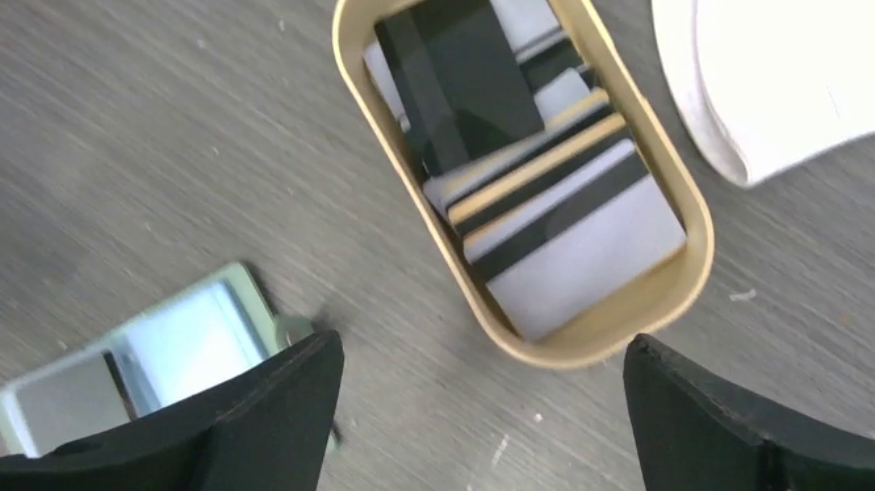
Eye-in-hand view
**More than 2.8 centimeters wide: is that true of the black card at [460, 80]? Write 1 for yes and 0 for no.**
1

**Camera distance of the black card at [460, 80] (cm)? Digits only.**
24.9

